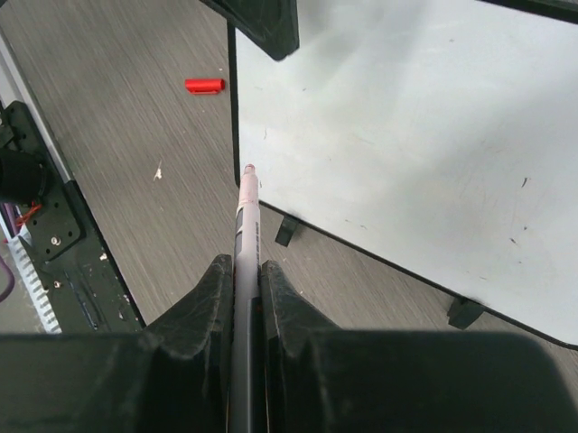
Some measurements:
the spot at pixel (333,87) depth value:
9.9in.
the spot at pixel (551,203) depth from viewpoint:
8.7in.
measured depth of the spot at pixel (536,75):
7.3in.
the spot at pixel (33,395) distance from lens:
1.1in.
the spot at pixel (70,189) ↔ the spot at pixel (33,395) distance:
18.9in.
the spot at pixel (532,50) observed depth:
7.1in.
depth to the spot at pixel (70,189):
17.4in.
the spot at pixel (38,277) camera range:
17.8in.
